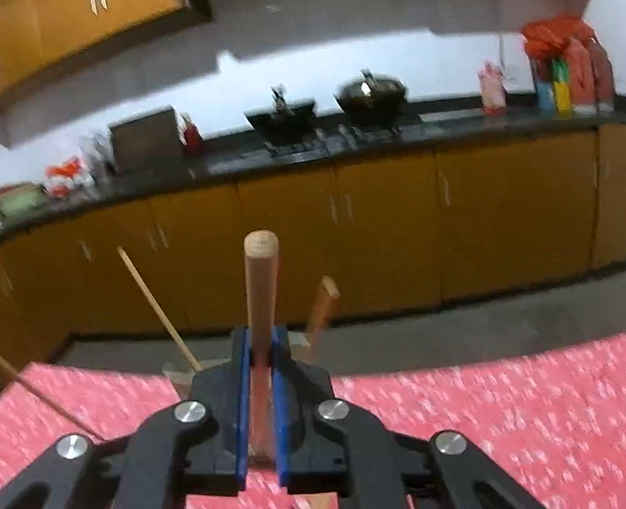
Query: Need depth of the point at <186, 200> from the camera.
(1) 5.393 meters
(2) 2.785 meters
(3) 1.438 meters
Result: (3) 1.438 meters
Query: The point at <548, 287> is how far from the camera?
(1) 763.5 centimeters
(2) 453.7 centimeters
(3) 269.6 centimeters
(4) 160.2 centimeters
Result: (4) 160.2 centimeters
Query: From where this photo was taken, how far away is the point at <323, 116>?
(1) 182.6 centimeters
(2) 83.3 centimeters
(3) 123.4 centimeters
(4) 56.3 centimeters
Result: (1) 182.6 centimeters
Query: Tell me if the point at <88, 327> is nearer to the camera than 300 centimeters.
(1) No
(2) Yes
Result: (2) Yes
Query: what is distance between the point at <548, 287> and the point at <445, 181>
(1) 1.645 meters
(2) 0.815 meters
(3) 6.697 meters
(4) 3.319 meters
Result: (2) 0.815 meters
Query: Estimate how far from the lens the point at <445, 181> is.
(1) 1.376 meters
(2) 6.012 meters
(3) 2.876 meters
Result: (1) 1.376 meters
